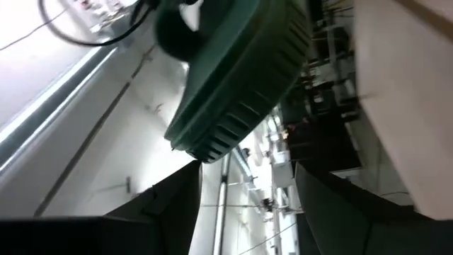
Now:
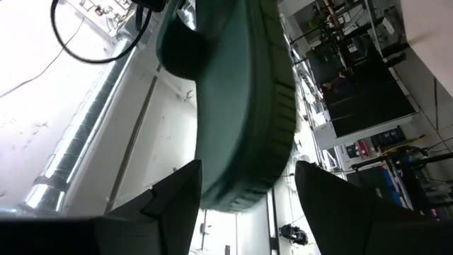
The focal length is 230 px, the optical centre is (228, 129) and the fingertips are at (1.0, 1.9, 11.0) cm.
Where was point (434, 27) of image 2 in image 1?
[380, 90]
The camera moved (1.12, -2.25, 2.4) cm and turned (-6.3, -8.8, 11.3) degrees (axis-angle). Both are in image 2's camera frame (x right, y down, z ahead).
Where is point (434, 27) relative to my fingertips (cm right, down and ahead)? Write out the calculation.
Match in image 1: (380, 90)
Lens distortion: small
Corrected for the turn = (380, 90) rotated by (6.3, 8.8, -11.3) degrees = (428, 19)
Shift in y = 19 - 27 = -8 px, too small to triangulate
Depth ≈ 22.3 cm
Right of the camera ≈ 20.2 cm
Down from the camera ≈ -10.1 cm
Offset = (right, down, depth) - fingertips = (20.2, -10.1, 22.3) - (1.0, 1.9, 11.0) = (19.2, -12.0, 11.3) cm
Would closing now pinch that exact spot? no
